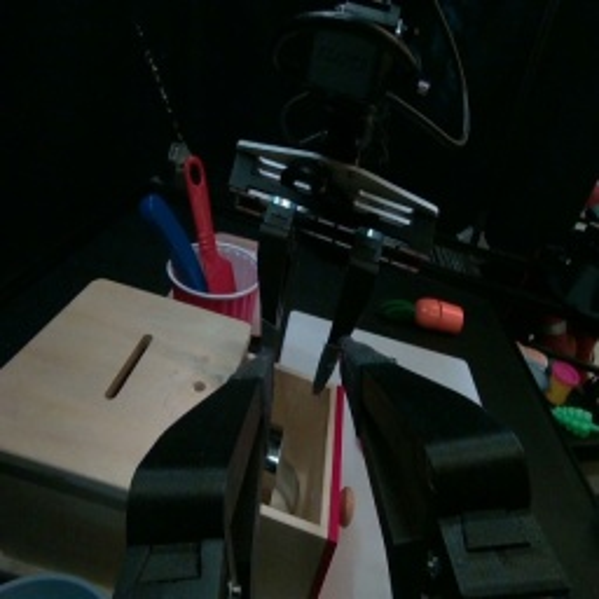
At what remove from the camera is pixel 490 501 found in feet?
0.216
